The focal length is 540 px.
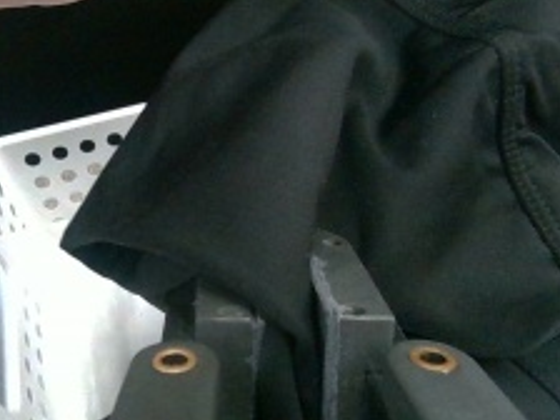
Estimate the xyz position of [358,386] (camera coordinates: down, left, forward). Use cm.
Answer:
(2.5, -1.1, 7.6)

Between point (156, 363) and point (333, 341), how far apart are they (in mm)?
25

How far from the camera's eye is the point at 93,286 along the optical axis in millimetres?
290

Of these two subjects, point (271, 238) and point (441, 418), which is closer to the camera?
point (441, 418)

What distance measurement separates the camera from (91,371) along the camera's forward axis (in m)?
0.26

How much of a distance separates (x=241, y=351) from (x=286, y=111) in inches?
1.80

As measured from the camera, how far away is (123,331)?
272 millimetres

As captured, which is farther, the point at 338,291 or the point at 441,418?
the point at 338,291

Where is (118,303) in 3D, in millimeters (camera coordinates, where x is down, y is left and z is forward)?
(50, 87, 283)

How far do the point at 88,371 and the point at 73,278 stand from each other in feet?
0.19

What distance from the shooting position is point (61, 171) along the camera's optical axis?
29.2 centimetres

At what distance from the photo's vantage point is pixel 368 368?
0.08 metres

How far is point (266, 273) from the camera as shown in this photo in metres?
0.09

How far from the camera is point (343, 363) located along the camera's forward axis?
7.6cm

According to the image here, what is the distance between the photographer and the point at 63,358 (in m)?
0.26

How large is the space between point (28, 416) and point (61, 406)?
3.6 centimetres
